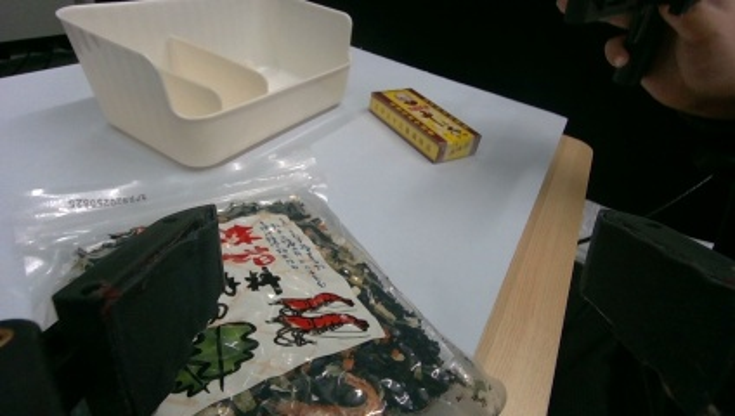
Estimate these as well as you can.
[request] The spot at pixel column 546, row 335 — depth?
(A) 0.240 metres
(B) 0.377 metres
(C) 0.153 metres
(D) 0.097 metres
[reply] A
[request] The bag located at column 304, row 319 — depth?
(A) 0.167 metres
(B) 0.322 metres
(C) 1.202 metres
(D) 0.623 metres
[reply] A
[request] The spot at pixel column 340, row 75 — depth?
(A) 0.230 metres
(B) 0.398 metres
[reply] B
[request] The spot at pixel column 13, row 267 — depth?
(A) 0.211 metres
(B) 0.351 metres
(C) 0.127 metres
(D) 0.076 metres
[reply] A
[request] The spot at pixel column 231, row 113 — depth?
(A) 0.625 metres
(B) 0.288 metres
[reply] B
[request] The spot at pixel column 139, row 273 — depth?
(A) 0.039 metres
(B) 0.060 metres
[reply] B
